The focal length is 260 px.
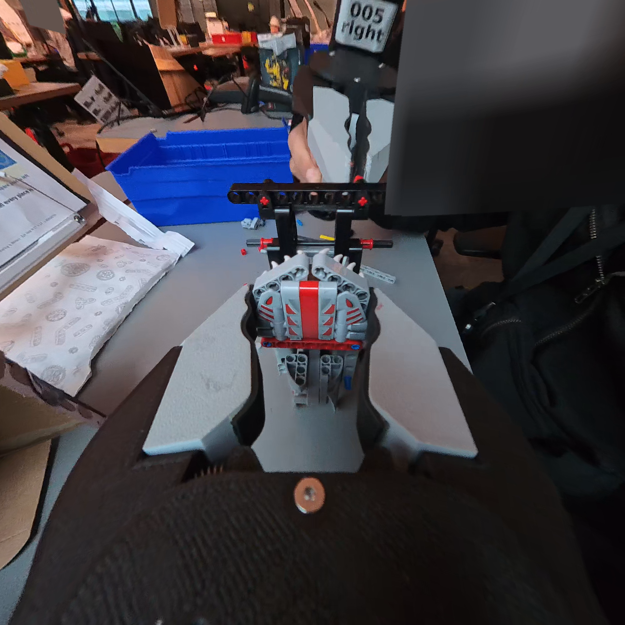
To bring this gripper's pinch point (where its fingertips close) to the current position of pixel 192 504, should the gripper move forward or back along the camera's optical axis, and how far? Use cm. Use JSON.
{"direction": "back", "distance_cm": 10.4}

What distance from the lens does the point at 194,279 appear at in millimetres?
370

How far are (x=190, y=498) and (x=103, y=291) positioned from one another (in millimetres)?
368

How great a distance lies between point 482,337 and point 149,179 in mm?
530

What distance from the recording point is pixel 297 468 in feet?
0.680

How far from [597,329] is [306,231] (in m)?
0.384

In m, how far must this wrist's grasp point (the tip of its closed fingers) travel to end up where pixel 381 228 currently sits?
0.353

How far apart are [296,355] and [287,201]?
0.085 meters

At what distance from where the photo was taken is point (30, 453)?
211mm

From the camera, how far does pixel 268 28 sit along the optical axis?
484.4cm

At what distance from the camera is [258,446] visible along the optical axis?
218mm

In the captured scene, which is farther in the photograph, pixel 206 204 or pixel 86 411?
pixel 206 204

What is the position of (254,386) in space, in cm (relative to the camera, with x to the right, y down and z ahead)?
(-1.7, 2.2, 7.6)

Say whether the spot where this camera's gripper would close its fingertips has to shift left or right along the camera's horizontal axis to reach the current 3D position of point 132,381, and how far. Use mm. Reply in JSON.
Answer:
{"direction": "left", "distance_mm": 179}

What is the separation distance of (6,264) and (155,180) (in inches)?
8.65

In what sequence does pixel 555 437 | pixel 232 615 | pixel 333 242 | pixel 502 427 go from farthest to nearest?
pixel 555 437 → pixel 333 242 → pixel 502 427 → pixel 232 615

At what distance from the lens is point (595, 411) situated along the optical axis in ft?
0.750

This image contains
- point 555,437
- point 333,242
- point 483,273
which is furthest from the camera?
point 483,273

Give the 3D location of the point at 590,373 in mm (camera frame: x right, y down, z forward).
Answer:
(253, 56, 238)

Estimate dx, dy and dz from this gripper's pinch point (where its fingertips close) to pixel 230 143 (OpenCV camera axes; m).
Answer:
(-0.172, -0.344, 0.403)

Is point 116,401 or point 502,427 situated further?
point 116,401

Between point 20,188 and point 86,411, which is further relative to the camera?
point 20,188

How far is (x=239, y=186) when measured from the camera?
13.2cm

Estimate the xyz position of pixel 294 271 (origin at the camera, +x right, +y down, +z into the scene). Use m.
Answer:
(-0.008, -0.018, 0.115)

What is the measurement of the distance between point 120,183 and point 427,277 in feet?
1.597

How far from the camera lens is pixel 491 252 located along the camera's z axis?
0.460m

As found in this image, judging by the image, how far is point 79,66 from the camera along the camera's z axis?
3.122m
